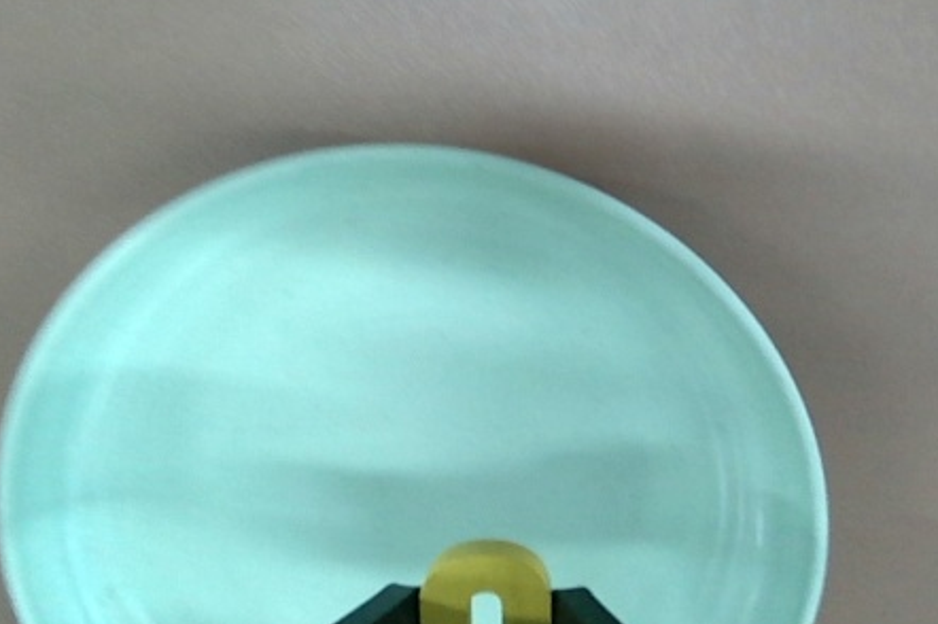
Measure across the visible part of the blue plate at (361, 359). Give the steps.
Real span ≈ 18.1 cm
Edge pixels: (4, 421), (806, 416)
Apparent span = √((806 - 4)² + (421 - 416)²) = 802 px
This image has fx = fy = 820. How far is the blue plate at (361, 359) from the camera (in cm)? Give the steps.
Depth = focal length · real span / apparent span = 820 · 18.1 / 802 = 18.5 cm
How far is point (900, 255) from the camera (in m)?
0.202
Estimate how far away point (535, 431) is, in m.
0.211
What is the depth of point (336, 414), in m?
0.209
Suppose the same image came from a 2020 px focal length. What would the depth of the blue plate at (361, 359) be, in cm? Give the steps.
Depth = focal length · real span / apparent span = 2020 · 18.1 / 802 = 45.6 cm
